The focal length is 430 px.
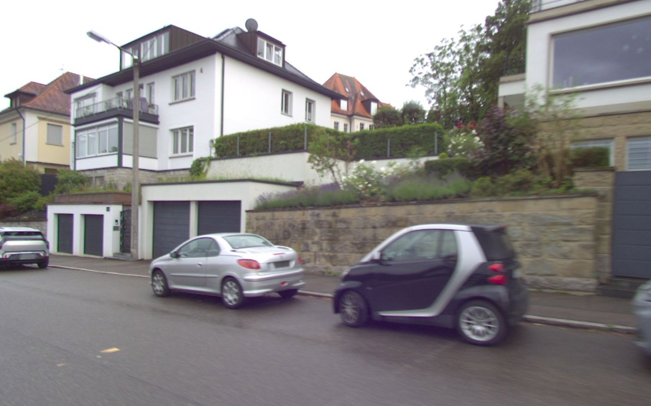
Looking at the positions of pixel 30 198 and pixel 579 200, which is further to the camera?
pixel 30 198

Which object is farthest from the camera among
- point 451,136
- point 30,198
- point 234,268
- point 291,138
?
point 30,198

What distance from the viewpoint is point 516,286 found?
5097 mm

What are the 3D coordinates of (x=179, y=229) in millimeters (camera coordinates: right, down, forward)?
(-5723, 1004, 16873)

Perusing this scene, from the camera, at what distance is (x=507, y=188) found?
948 cm

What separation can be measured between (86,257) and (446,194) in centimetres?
1843

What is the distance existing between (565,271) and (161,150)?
80.4 ft

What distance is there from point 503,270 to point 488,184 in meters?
5.13

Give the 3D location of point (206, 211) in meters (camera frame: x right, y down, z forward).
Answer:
(-4.38, 0.31, 15.94)

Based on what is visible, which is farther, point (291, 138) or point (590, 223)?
point (291, 138)

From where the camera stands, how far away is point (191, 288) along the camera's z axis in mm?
8661

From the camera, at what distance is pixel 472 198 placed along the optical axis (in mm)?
10512

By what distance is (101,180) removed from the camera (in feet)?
88.0

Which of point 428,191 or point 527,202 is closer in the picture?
point 527,202

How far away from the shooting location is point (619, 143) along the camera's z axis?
39.9 feet

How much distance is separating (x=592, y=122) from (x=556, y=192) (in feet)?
16.7

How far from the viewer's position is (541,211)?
29.0 ft

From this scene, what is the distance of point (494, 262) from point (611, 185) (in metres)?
4.58

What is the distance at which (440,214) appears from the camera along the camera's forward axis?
10.1m

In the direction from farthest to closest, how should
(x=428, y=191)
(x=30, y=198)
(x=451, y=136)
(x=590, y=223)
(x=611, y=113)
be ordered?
(x=30, y=198), (x=451, y=136), (x=611, y=113), (x=428, y=191), (x=590, y=223)

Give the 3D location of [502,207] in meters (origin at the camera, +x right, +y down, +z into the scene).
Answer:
(3.78, 0.10, 9.32)

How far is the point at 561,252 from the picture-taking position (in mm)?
8516

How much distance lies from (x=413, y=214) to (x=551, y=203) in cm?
298
